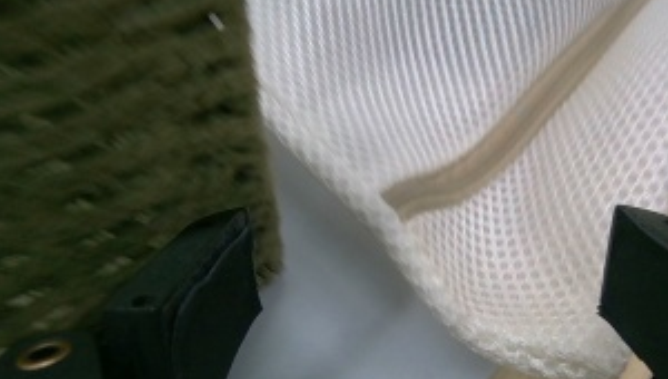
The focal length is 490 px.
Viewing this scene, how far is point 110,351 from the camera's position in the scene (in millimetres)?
67

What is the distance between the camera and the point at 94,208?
93 mm

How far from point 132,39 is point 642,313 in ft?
0.31

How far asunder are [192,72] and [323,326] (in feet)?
0.30

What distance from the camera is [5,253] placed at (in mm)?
86

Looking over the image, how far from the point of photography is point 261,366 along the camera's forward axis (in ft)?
0.47

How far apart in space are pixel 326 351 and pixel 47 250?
82 millimetres

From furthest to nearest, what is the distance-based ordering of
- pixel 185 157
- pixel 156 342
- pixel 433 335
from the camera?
pixel 433 335
pixel 185 157
pixel 156 342

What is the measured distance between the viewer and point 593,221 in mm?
132

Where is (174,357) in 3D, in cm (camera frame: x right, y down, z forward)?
(-2.1, 2.3, 6.7)

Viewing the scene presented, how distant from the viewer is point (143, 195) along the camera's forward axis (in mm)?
99

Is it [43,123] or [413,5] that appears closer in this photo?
[43,123]

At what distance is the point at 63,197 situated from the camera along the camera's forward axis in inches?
3.43

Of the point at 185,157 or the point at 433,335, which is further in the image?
the point at 433,335

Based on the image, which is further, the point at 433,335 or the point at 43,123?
the point at 433,335

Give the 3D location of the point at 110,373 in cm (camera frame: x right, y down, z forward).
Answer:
(-3.0, 2.5, 6.7)

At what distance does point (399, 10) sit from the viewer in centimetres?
18.9

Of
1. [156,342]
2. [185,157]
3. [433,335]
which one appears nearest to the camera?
[156,342]

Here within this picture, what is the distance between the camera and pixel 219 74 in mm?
92

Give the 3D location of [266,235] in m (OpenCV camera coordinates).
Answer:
(-0.018, 0.013, 0.136)

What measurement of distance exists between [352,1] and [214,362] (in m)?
0.15

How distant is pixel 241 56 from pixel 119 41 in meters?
0.02

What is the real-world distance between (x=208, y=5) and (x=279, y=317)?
99mm
